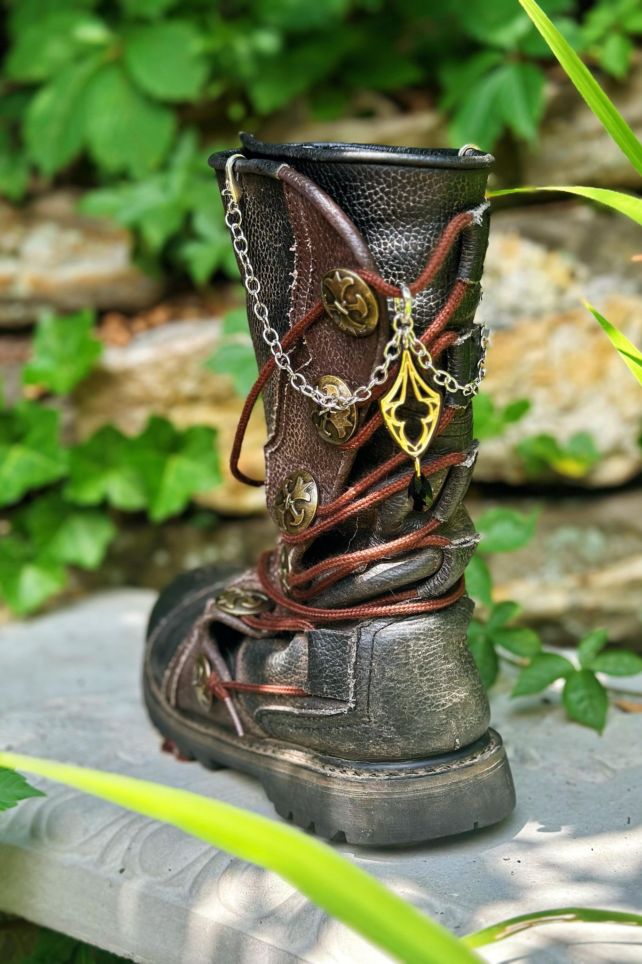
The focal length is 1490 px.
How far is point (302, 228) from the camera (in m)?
0.630
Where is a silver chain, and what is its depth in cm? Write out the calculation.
Location: (389, 349)
Endpoints: (225, 222), (470, 395)
Size in the image = sqrt((470 - 225)**2 + (395 - 222)**2) = 300 px
True size ~ 12.8 cm
Depth = focal length * true size / size in the image = 1490 * 12.8 / 300 = 63.6 cm
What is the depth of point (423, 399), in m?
0.626
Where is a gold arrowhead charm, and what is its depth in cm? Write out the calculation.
Location: (411, 411)
Endpoints: (406, 348), (418, 475)
Size in the image = sqrt((418 - 406)**2 + (475 - 348)**2) = 128 px
True size ~ 5.4 cm
Depth = focal length * true size / size in the image = 1490 * 5.4 / 128 = 62.9 cm
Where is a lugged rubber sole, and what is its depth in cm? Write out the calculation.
Location: (358, 784)
Endpoints: (156, 726), (511, 810)
Size in the image = sqrt((511 - 156)**2 + (810 - 726)**2) = 365 px
True size ~ 16.0 cm
Depth = focal length * true size / size in the image = 1490 * 16.0 / 365 = 65.3 cm
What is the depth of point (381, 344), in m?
0.619
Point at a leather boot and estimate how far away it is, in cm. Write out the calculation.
Location: (351, 501)
Endpoints: (337, 839), (361, 145)
Size in the image = sqrt((361 - 337)**2 + (839 - 145)**2) = 694 px
True size ~ 30.3 cm
Depth = focal length * true size / size in the image = 1490 * 30.3 / 694 = 65.1 cm
